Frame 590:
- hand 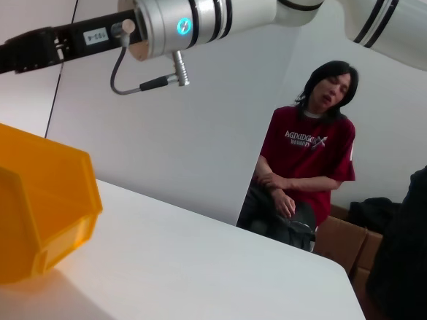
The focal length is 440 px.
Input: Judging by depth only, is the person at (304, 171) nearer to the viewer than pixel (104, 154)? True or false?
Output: False.
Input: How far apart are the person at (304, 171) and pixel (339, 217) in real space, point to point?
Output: Roughly 0.91 meters in a straight line.
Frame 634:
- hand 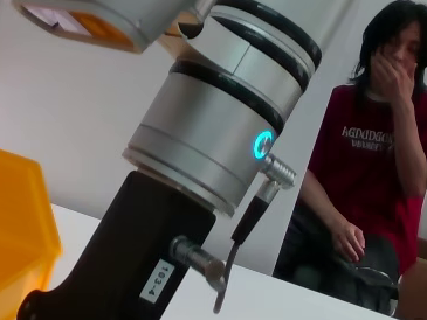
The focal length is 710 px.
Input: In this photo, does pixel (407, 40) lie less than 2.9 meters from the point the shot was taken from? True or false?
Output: True.
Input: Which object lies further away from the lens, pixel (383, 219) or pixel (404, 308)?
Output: It would be pixel (404, 308).
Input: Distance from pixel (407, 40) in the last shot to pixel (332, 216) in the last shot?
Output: Estimated: 0.51 meters.
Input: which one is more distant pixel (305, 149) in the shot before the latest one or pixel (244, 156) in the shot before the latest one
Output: Pixel (305, 149) in the shot before the latest one is farther.
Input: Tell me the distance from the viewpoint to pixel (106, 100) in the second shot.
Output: I'd estimate 0.85 meters.
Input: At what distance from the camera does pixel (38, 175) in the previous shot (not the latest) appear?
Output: 0.53 meters from the camera.
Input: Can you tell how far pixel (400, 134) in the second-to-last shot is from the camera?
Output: Roughly 2.82 meters from the viewpoint.
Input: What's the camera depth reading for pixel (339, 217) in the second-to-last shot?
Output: Maybe 2.96 meters.
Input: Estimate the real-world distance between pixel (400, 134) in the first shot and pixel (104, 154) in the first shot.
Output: Estimated: 2.40 meters.
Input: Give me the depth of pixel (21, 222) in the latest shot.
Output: 0.53 meters.
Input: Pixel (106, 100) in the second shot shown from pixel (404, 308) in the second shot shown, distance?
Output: 2.07 meters or so.
